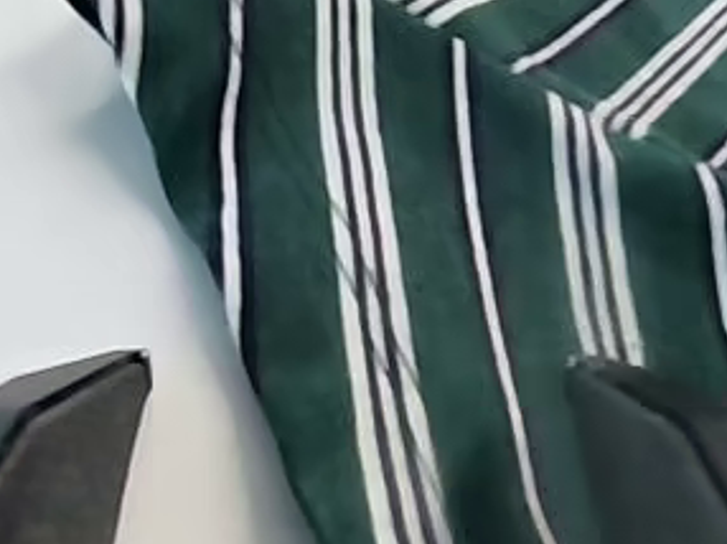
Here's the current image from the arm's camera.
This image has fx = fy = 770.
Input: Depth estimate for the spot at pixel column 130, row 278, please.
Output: about 0.110 m
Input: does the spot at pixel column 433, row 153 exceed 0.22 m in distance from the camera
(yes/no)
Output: no
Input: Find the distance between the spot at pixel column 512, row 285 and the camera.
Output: about 0.123 m
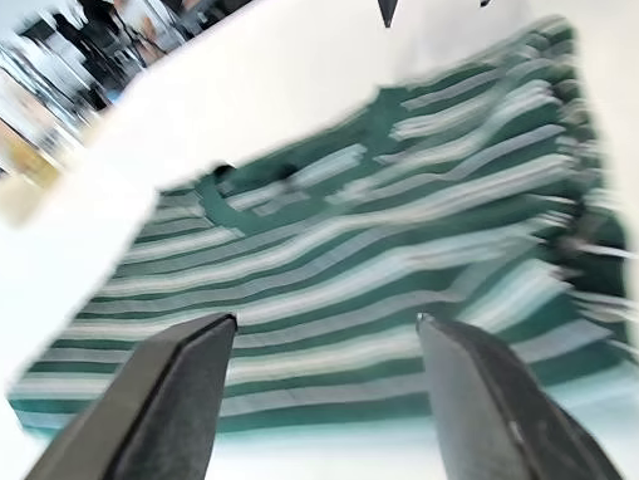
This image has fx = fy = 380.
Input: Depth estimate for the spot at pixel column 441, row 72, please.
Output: about 0.266 m
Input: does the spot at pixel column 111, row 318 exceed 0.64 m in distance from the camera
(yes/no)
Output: no
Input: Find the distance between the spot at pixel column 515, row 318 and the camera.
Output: about 0.123 m
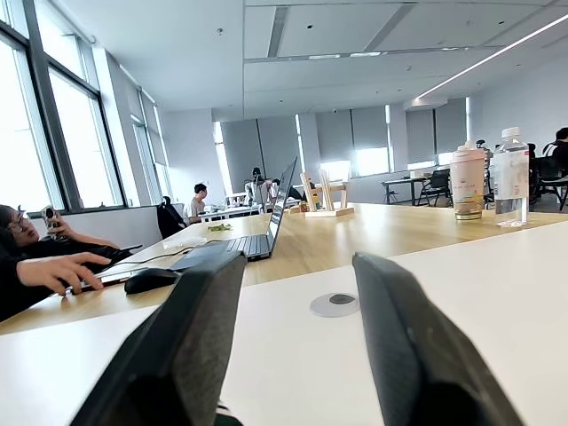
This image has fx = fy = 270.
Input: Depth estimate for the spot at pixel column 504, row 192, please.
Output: about 0.534 m
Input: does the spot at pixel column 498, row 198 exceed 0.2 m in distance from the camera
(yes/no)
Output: yes
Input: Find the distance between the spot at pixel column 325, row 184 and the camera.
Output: about 1.127 m
